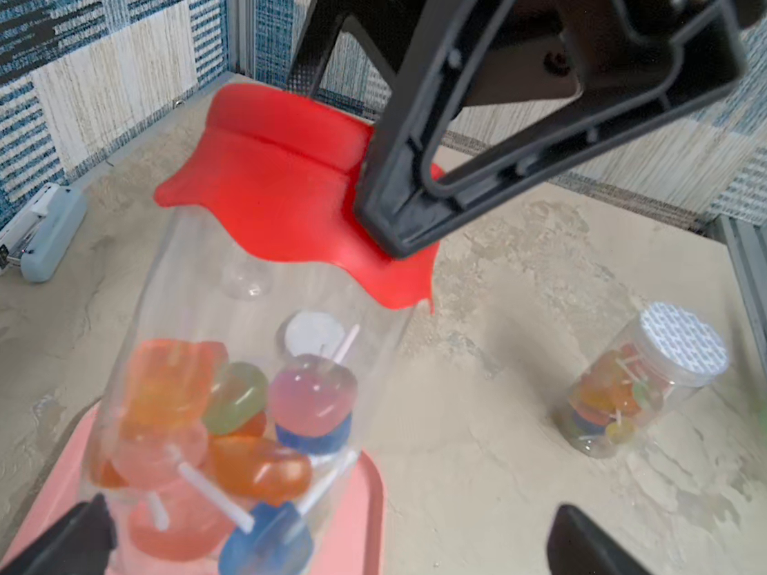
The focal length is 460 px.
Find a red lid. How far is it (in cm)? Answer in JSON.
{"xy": [271, 168], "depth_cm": 9.1}
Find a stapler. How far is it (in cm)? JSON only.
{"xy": [32, 242], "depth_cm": 40.8}
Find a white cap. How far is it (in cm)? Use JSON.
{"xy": [685, 340], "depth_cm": 29.6}
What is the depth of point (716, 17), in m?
0.085
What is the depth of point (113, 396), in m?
0.109
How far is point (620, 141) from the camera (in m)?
0.092
